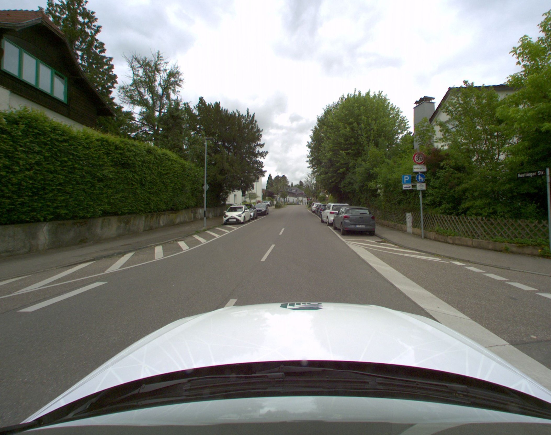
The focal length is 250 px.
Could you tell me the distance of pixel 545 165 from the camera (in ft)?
24.2

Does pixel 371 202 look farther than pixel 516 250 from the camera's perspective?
Yes

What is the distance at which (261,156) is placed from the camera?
101 feet

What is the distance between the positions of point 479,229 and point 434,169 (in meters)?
3.43

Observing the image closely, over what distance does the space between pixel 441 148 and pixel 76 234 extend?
16.3 meters

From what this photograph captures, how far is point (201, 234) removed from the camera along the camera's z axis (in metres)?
14.7

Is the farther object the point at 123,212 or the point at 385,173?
the point at 385,173

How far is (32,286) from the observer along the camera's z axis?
5962 millimetres

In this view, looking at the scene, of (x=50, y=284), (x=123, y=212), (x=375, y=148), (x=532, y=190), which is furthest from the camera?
(x=375, y=148)

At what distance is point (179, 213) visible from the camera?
19.4 meters

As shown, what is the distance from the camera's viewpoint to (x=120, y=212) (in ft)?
42.6

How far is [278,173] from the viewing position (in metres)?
55.0

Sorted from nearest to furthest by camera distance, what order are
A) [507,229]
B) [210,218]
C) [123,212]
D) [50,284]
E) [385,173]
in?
[50,284] → [507,229] → [123,212] → [385,173] → [210,218]

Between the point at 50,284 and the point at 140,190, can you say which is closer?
the point at 50,284

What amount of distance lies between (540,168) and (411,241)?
4.83 metres

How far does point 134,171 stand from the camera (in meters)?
13.1

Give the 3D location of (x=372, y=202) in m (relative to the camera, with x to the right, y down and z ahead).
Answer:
(7.83, -1.23, 19.68)

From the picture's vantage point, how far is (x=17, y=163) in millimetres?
8706

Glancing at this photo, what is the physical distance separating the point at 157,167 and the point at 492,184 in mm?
16477

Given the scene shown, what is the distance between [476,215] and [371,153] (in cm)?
990

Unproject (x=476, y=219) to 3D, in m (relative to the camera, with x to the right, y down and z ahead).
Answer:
(7.47, 0.08, 8.80)

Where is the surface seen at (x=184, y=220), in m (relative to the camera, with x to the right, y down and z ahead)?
(-6.93, 0.17, 20.32)

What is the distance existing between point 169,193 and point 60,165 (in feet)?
23.9
